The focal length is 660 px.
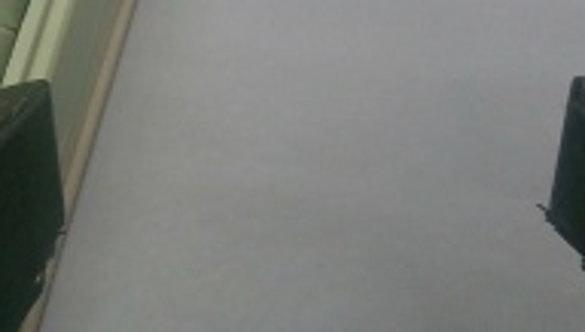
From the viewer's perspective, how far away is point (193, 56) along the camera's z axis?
16.1 cm

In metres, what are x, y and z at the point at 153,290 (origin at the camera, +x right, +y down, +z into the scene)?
(-0.029, 0.026, 0.137)

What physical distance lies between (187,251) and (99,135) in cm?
3.7

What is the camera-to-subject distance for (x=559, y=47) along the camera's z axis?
156mm

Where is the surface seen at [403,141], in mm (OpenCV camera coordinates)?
(24, -6, 148)

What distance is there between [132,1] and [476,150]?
0.092 metres

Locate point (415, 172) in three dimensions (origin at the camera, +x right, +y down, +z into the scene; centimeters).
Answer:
(2.7, 0.1, 14.5)

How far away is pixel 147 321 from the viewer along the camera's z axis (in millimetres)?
135

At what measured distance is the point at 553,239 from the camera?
137mm

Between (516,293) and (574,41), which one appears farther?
(574,41)

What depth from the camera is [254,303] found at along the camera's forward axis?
135 mm

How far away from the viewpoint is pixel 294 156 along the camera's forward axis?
148 mm

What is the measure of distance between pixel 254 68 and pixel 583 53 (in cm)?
7.7

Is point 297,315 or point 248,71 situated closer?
point 297,315

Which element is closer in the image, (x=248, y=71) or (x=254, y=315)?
(x=254, y=315)

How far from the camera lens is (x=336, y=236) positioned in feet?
0.460

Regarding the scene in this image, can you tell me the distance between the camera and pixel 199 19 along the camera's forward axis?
166 mm

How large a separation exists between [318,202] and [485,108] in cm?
4.4

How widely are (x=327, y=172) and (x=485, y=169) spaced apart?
3.4 cm

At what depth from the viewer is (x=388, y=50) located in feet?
0.520

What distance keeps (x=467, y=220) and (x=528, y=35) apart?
50 millimetres
